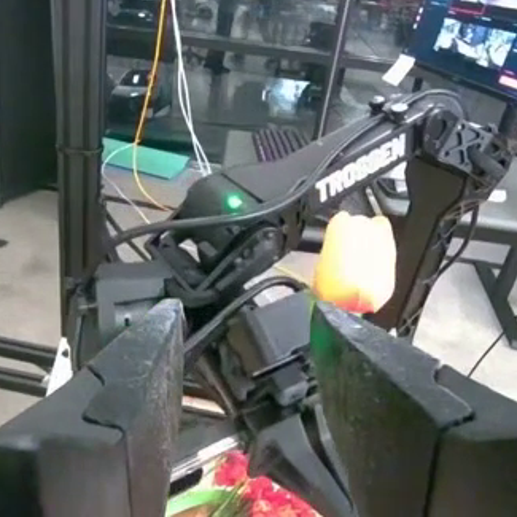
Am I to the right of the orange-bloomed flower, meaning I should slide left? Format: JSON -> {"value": false}
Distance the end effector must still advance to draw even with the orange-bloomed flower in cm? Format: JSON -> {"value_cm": 12.0}
